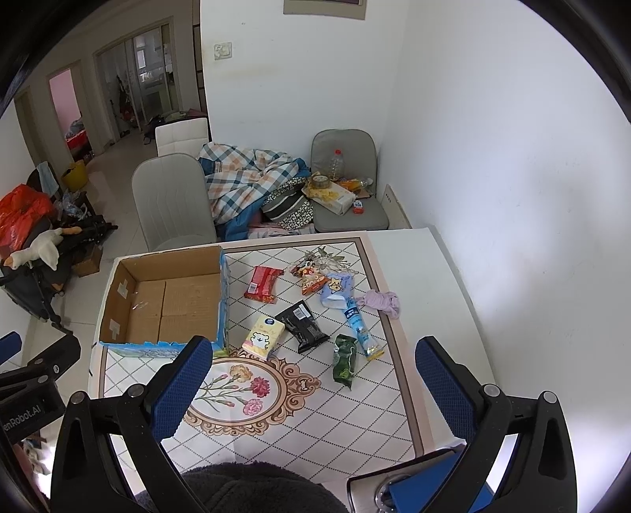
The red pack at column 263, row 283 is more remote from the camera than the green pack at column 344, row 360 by 0.123 metres.
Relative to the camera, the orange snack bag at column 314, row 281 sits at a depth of 0.612 metres.
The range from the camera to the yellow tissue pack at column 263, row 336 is 0.509 metres.
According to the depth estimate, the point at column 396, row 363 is 0.531 metres from the camera.
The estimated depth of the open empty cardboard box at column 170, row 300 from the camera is 0.581 metres.
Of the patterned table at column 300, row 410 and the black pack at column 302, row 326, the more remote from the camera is the black pack.
